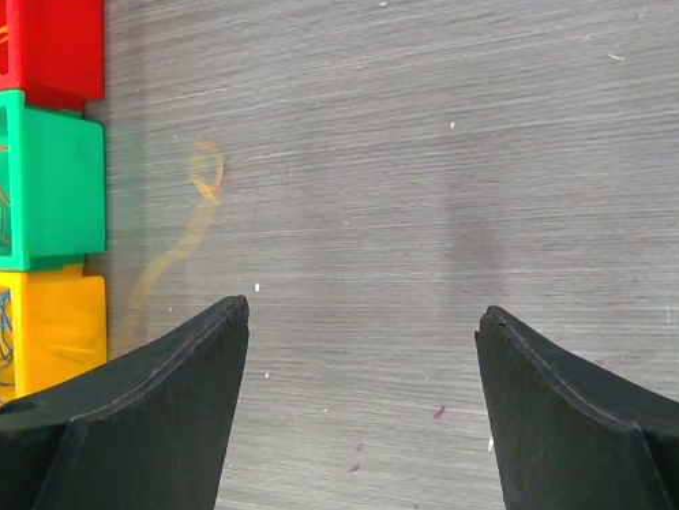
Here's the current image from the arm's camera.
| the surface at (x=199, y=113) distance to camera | 15.5 inches |
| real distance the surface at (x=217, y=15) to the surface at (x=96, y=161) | 5.8 inches |
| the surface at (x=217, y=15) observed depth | 15.2 inches |
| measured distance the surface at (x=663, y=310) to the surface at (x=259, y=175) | 10.4 inches |
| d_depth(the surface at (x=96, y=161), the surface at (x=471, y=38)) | 4.4 inches |
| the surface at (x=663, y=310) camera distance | 10.9 inches |
